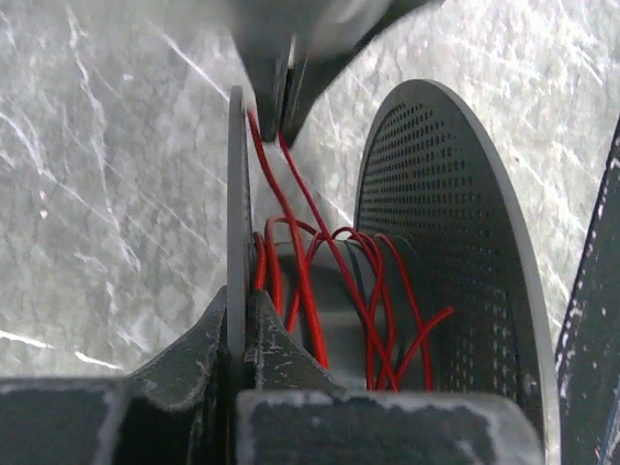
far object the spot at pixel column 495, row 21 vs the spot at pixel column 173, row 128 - the spot at pixel column 495, row 21
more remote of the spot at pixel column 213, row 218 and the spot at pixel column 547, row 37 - the spot at pixel column 547, row 37
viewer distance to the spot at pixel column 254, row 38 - 132mm
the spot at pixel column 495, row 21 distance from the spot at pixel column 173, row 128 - 250mm
